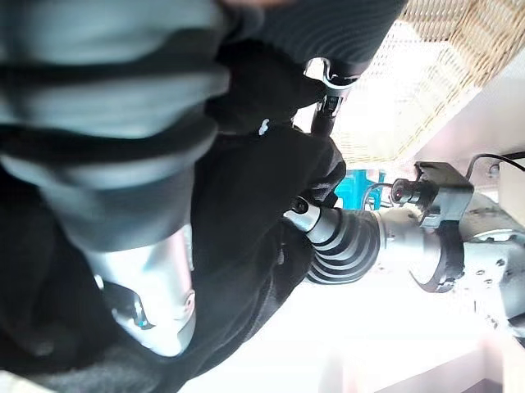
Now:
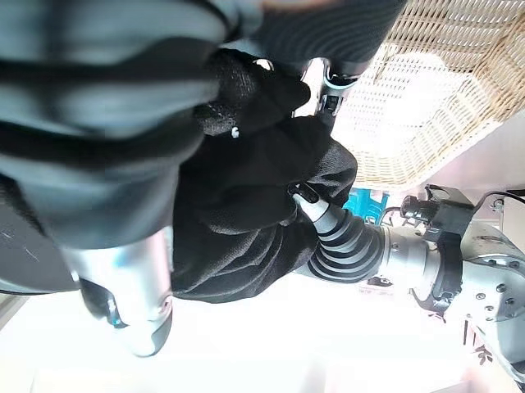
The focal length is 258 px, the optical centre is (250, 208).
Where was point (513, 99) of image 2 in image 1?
[490, 63]
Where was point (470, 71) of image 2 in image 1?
[446, 40]
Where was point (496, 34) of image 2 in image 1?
[466, 1]
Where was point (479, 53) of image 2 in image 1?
[453, 20]
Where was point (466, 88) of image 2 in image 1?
[444, 57]
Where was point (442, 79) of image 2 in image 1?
[420, 50]
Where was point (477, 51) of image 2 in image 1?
[450, 19]
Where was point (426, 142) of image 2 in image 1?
[412, 116]
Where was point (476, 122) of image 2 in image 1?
[457, 90]
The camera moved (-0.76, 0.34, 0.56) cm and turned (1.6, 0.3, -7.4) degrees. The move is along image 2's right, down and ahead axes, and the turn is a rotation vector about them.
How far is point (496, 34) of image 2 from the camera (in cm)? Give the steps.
In image 1: (466, 1)
Lens distortion: too large to triangulate
Depth ≈ 28.6 cm
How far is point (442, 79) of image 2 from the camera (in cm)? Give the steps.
In image 1: (420, 50)
Lens distortion: small
With the camera's turn undone = (420, 50) rotated by (-1.6, -0.3, 7.4) degrees = (434, 83)
Shift in x = 434 − 442 = -8 px, too small to triangulate
Depth ≈ 34.1 cm
